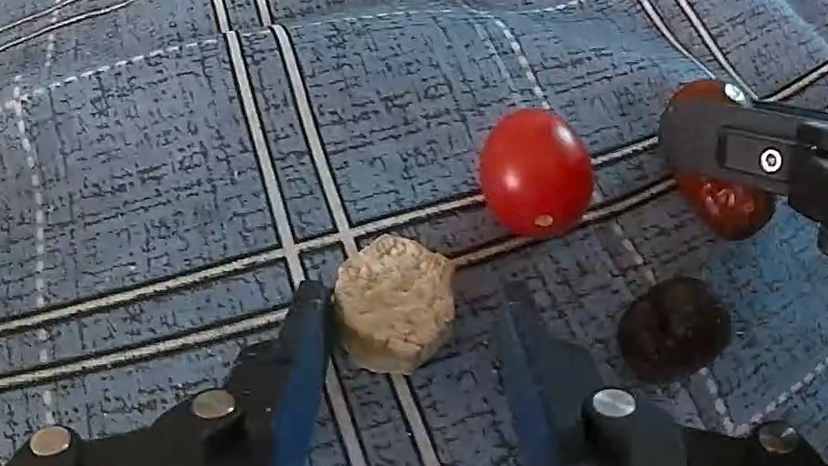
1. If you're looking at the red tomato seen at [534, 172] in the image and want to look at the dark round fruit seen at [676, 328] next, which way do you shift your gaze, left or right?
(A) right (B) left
A
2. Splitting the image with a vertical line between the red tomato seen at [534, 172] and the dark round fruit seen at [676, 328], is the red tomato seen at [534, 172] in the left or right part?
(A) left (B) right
A
